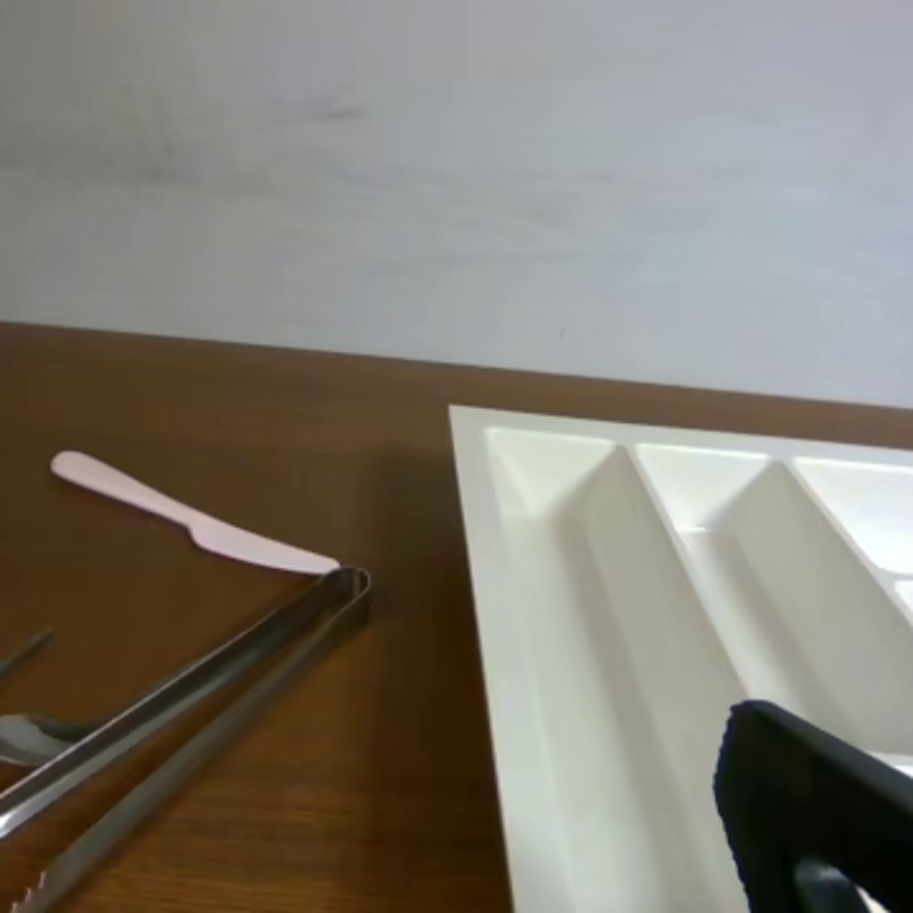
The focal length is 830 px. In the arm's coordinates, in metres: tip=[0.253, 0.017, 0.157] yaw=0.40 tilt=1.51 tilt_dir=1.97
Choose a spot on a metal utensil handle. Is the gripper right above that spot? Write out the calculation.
Metal utensil handle: pixel (82, 858)
Going straight down, the gripper lands: below the picture
Offset right in the picture ≈ -0.064 m
Offset up in the picture ≈ 0.092 m
Picture right, in the arm's axes = (cos(yaw), sin(yaw)) = (cos(0.40), sin(0.40)) = (0.921, 0.389)
Picture up, in the arm's axes = (-sin(yaw), cos(yaw)) = (-0.389, 0.921)
Move = offset right × picture right + offset up × picture up = -0.064 × (0.921, 0.389) + 0.092 × (-0.389, 0.921) = (-0.095, 0.060) m
New position = tip + move = (0.253, 0.017) + (-0.095, 0.060) = (0.158, 0.077) m
Distance to move = √((-0.095)² + 0.060²) = 0.112 m
Lined up (within 0.02 m)? 0.112 ≥ 0.02, so no
